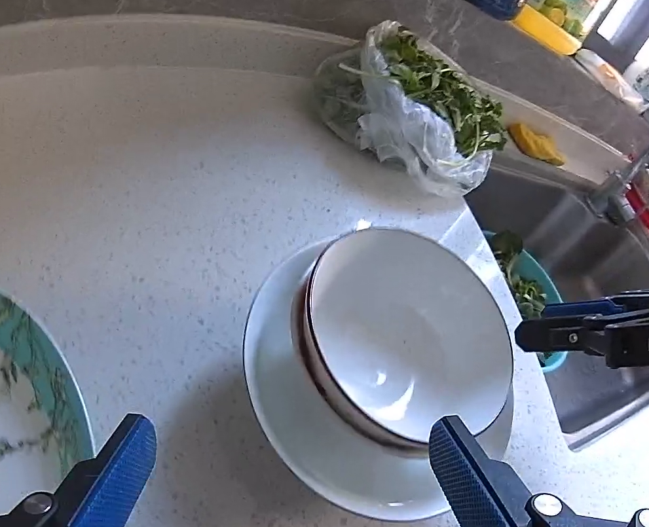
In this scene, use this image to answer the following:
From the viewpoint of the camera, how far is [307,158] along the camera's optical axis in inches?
17.62

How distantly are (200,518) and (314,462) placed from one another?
0.094 meters

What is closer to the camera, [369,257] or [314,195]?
[369,257]

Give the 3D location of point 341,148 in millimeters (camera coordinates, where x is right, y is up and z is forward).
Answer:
(22, 143, 485)

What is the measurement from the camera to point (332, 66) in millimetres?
501

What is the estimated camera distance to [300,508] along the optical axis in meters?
0.227

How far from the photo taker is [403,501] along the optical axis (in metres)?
0.181

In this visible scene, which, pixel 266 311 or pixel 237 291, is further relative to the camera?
pixel 237 291

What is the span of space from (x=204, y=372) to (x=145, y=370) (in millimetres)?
42

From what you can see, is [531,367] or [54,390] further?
[531,367]

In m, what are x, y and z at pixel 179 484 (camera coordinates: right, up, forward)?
(-0.090, -0.134, 0.210)

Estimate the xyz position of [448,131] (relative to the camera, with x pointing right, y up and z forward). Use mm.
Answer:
(145, 157, 441)

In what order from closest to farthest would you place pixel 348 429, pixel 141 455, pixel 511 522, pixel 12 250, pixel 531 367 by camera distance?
pixel 511 522, pixel 141 455, pixel 348 429, pixel 12 250, pixel 531 367

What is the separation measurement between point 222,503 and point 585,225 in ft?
3.160

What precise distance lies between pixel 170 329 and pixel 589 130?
3.247 feet

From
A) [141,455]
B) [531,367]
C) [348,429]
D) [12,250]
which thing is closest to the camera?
[141,455]

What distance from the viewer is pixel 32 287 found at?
247mm

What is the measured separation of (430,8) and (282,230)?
1.457 ft

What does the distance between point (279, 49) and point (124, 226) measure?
0.370 metres

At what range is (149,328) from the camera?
0.872ft

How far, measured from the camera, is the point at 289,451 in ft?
0.580

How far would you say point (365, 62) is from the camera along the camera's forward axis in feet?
1.485

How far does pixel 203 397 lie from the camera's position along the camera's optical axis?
0.251 metres
